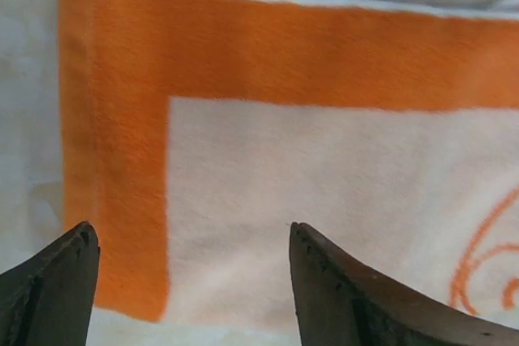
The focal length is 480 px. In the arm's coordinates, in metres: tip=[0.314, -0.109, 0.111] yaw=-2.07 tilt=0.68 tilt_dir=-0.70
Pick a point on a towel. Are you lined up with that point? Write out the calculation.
Towel: pixel (430, 129)
Where the gripper would land if lowered vertically: (164, 176)
Error right in the picture ≈ 0.145 m
Error up in the picture ≈ 0.021 m
Picture right, in the arm's axes = (cos(yaw), sin(yaw)) = (cos(-2.07), sin(-2.07)) = (-0.479, -0.878)
Picture up, in the arm's axes = (-sin(yaw), cos(yaw)) = (0.878, -0.479)
Move = error right · picture right + error up · picture up = 0.145 · (-0.479, -0.878) + 0.021 · (0.878, -0.479) = (-0.051, -0.137) m
New position = tip + move = (0.314, -0.109) + (-0.051, -0.137) = (0.263, -0.246) m
Length of the move = √((-0.051)² + (-0.137)²) = 0.146 m
Lined up (within 0.02 m)? 0.146 ≥ 0.02, so no
